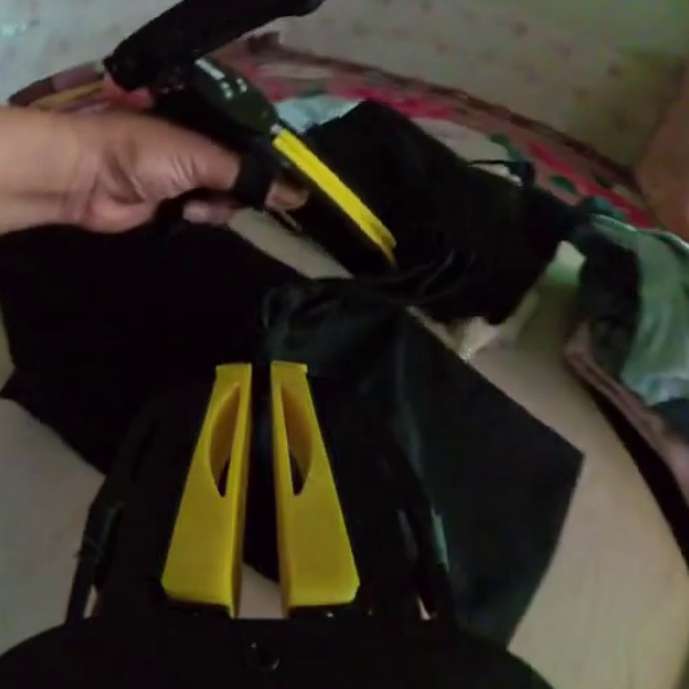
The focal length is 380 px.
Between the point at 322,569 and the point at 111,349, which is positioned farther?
the point at 111,349

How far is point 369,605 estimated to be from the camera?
0.186 feet

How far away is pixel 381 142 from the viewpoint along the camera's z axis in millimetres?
462

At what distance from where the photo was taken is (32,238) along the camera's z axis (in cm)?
33.6

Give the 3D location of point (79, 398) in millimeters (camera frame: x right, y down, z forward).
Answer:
(-217, 43, 258)

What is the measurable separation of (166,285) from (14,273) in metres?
0.20

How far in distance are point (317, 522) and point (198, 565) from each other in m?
0.03

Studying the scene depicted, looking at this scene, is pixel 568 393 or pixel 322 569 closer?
pixel 322 569

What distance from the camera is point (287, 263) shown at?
0.43 m

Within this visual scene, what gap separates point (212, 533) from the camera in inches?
2.48

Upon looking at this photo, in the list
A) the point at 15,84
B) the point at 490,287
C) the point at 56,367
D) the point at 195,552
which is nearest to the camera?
the point at 195,552

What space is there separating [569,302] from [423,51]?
6.941 feet

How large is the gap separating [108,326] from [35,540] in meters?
0.20

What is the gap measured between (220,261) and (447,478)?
0.30 metres

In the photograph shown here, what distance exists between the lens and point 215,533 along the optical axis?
6.3 cm

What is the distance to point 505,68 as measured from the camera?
173.7 centimetres

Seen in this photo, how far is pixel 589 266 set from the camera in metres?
0.47

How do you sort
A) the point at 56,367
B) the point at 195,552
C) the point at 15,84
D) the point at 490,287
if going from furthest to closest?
the point at 15,84
the point at 490,287
the point at 56,367
the point at 195,552

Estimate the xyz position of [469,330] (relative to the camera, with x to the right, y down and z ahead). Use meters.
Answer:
(0.128, -0.015, 0.383)

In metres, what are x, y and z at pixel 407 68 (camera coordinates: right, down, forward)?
(0.453, -1.609, 1.931)

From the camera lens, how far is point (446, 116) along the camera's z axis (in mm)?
1393

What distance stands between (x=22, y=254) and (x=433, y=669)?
499 millimetres

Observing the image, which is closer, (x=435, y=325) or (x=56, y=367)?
(x=56, y=367)
